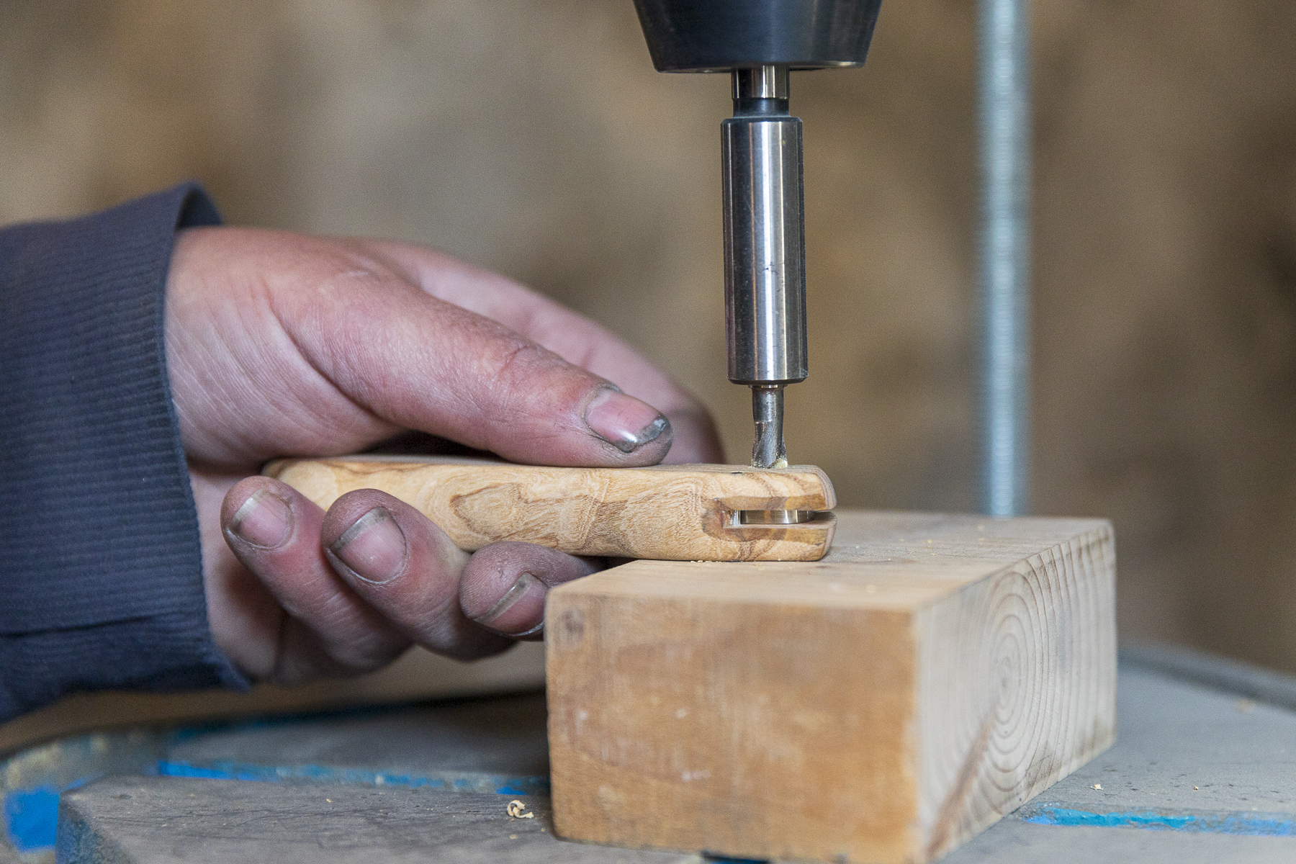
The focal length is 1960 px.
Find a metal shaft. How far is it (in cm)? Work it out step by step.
Pixel: (764, 249)
Endpoints: (759, 66), (767, 466)
Size in pixels = √((767 - 759)² + (466 - 66)²) = 400 px
Real size ≈ 6.5 cm
Distance from the camera = focal length × real size / size in pixels = 1960 × 6.5 / 400 = 31.9 cm
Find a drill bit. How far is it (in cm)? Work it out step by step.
Pixel: (767, 428)
Endpoints: (766, 387), (770, 466)
Size in pixels = √((770 - 766)² + (466 - 387)²) = 79 px
Real size ≈ 1.4 cm
Distance from the camera = focal length × real size / size in pixels = 1960 × 1.4 / 79 = 34.7 cm
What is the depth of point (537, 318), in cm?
43.9
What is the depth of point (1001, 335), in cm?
49.2
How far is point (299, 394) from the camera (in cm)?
38.5
